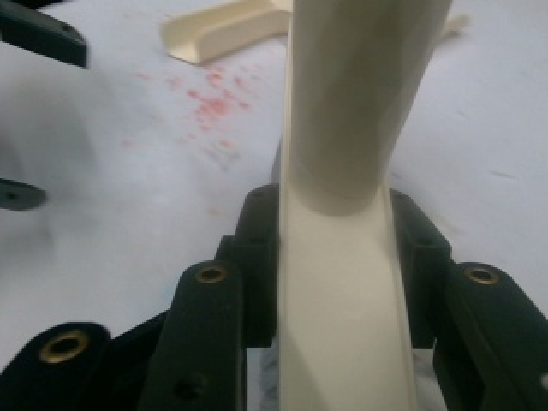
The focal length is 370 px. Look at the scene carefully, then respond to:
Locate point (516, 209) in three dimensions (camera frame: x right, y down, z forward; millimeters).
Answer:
(120, 2, 176)

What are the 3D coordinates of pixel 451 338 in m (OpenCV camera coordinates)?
(0.035, 0.026, 0.071)

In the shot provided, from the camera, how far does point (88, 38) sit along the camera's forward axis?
11.01 inches

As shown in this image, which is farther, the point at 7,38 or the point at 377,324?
the point at 7,38

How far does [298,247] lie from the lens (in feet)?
0.29

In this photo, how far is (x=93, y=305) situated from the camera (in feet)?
0.56

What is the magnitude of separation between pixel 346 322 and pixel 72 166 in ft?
0.64

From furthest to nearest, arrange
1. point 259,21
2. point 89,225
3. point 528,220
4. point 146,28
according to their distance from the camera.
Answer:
point 146,28
point 259,21
point 89,225
point 528,220

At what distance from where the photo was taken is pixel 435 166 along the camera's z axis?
19.4cm

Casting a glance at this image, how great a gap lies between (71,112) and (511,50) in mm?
289

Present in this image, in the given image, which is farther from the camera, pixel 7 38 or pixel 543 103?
pixel 543 103

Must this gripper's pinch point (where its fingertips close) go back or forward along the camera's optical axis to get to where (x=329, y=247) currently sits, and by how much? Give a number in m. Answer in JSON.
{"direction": "back", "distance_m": 0.024}

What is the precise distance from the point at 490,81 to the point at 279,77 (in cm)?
13.3

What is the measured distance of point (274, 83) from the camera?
239 millimetres

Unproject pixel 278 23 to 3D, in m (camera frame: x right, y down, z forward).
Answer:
(0.003, -0.126, 0.256)

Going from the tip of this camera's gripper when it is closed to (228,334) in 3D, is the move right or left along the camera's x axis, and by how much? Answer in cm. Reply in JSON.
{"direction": "left", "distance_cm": 2.3}

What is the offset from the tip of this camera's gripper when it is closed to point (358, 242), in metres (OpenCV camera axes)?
(0.005, 0.000, -0.023)

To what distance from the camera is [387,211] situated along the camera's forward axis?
0.09 meters

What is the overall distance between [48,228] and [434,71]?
0.794 feet

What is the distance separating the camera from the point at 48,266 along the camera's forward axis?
0.18 metres

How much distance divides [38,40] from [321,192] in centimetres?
17.4

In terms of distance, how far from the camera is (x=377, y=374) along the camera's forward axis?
0.231ft

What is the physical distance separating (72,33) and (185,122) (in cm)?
7.0

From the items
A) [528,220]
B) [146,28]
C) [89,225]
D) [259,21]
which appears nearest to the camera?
[528,220]

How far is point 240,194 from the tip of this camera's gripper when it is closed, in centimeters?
9.0

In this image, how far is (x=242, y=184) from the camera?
7.81 inches

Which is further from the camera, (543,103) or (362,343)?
(543,103)
